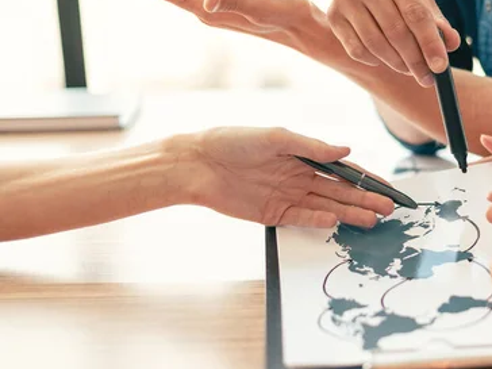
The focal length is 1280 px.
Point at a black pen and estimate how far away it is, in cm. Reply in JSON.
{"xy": [452, 115], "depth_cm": 106.9}
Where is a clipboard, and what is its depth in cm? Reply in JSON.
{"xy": [406, 357], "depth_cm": 86.6}
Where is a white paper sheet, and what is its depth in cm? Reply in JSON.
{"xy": [412, 281], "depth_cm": 95.5}
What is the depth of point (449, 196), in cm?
108.9
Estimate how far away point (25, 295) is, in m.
0.983
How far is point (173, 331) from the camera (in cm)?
92.2
